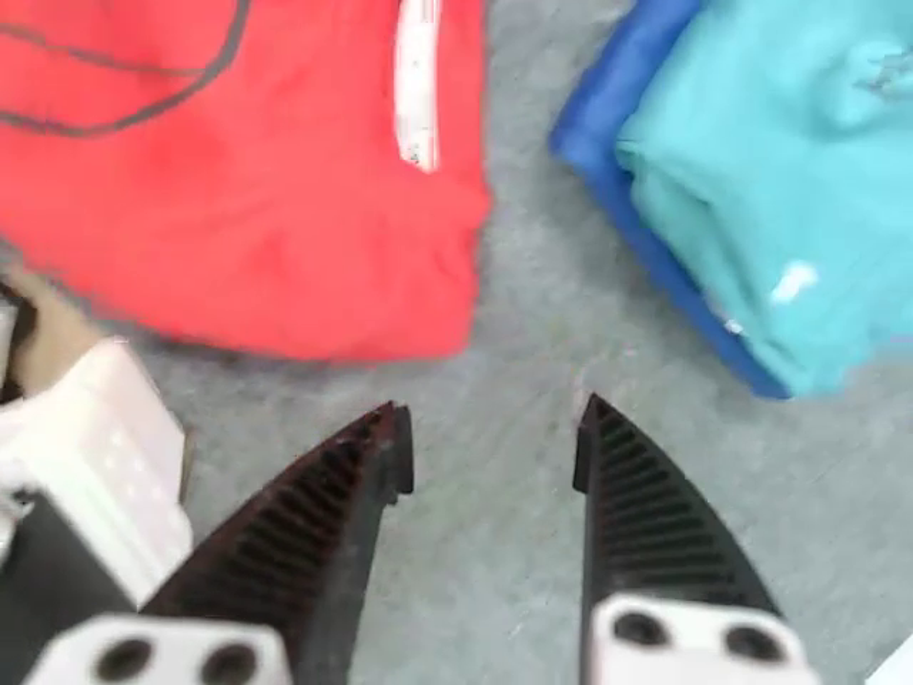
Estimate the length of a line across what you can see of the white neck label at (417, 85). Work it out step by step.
Actual span ≈ 1.4 cm
Opposite edges: (393, 85), (435, 86)
Apparent span = sqrt((435 - 393)^2 + (86 - 85)^2) = 42 px
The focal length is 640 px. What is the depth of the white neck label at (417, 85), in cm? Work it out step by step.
Depth = focal length * actual span / apparent span = 640 * 1.4 / 42 = 21.3 cm
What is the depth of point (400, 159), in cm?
22.2
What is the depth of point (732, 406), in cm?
31.3
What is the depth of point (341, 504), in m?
0.105
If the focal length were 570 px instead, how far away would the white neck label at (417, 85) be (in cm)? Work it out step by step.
Depth = focal length * actual span / apparent span = 570 * 1.4 / 42 = 19.0 cm
